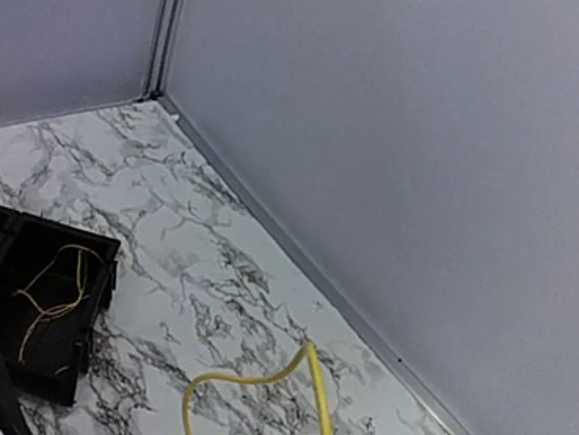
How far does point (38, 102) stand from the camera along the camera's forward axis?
2.781ft

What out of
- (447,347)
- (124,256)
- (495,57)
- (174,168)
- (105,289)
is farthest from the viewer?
(174,168)

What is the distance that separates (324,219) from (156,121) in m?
0.353

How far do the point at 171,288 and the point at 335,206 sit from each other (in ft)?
0.761

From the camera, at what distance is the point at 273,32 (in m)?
0.710

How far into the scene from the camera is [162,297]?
630 millimetres

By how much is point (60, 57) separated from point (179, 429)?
626 mm

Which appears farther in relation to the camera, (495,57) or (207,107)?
(207,107)

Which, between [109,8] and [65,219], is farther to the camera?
[109,8]

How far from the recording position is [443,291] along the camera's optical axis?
0.598m

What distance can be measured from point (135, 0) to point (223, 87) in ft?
0.737

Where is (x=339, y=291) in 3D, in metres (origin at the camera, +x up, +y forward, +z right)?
(-0.100, 0.725, 0.067)

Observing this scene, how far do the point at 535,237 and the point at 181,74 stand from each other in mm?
664

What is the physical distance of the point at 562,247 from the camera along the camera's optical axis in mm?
472

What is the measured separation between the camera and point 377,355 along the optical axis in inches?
26.55

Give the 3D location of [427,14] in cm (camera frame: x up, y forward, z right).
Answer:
(21.1, 52.3, 14.3)

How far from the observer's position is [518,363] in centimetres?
54.0

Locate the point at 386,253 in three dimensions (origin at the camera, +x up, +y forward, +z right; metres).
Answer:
(-0.044, 0.652, 0.118)

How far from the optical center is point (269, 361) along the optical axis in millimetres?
607

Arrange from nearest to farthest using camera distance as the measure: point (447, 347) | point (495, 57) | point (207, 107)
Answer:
point (495, 57) < point (447, 347) < point (207, 107)

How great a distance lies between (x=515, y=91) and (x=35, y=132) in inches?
26.75

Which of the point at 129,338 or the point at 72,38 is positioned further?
the point at 72,38

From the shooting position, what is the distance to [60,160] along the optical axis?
2.438ft
